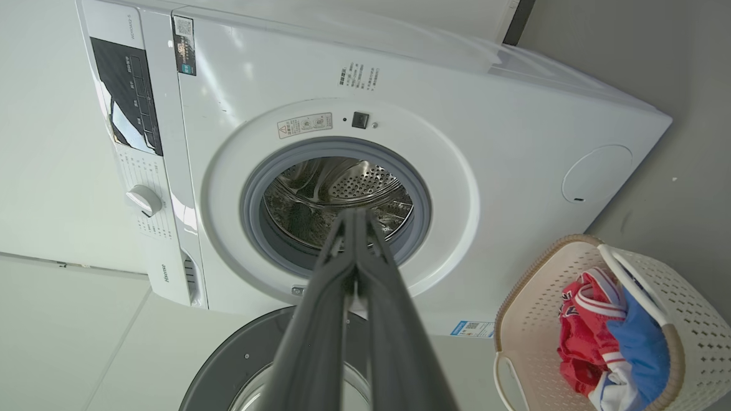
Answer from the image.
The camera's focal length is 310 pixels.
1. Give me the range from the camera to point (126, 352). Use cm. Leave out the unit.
112.4
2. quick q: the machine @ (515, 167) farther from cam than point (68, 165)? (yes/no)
No
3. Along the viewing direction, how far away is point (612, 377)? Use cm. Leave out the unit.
41.9
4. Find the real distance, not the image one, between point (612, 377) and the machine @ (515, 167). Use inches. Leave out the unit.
12.5
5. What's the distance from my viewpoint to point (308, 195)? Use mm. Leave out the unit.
996
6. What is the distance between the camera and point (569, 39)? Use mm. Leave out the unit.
721
